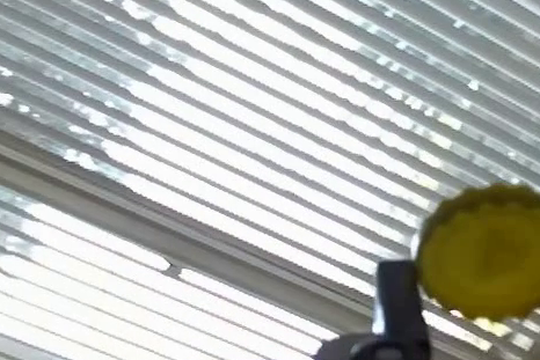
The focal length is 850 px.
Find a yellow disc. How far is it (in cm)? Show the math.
Pixel: (496, 240)
Endpoints: (498, 185), (498, 318)
Size in the image = 318 − 185 = 133 px
True size ≈ 2.6 cm
Depth = focal length × true size / size in the image = 850 × 2.6 / 133 = 16.6 cm
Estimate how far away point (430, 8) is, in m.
0.823
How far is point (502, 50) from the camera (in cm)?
84.8
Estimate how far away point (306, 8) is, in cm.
80.6
